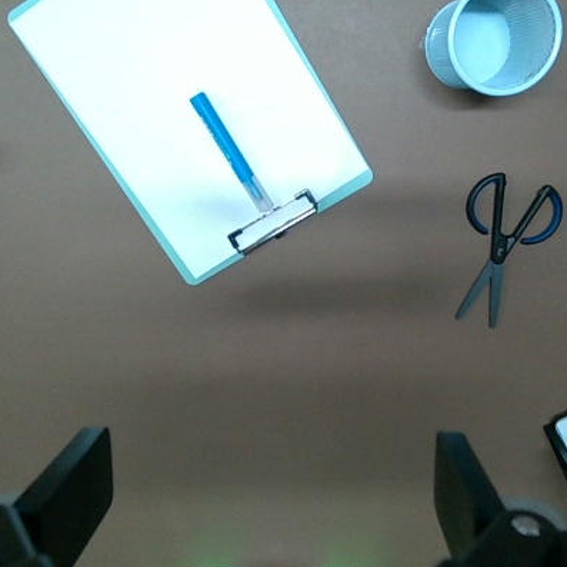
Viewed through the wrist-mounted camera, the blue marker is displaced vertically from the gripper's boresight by 9.8 centimeters up.
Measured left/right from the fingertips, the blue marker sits 6.1 centimeters left.
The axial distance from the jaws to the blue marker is 38.3 centimeters.
